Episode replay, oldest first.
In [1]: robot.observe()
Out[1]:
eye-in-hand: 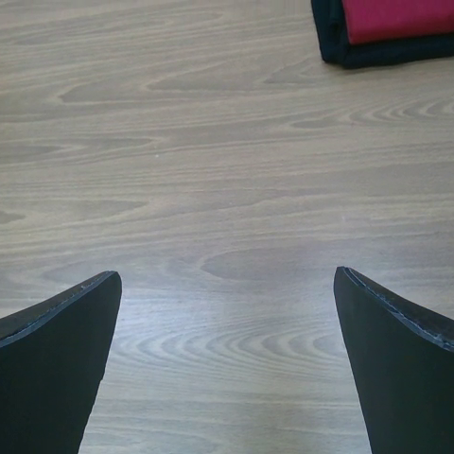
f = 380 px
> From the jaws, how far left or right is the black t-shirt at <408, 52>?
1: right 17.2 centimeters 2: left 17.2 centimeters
1
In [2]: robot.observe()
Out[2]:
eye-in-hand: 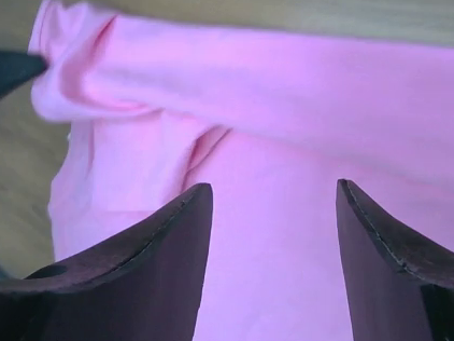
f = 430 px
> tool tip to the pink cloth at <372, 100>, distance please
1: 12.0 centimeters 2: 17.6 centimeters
1
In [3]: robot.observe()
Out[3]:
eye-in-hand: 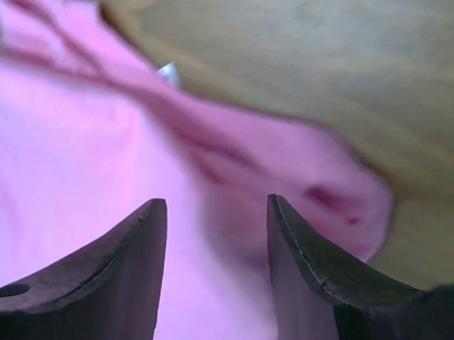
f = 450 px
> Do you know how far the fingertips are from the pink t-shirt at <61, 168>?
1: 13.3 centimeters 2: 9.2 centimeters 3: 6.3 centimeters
1
